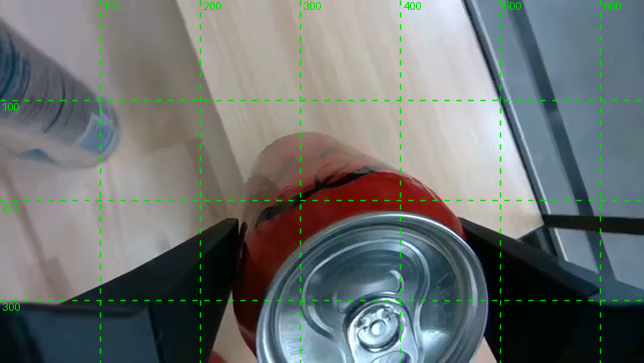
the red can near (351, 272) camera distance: 7.3 cm
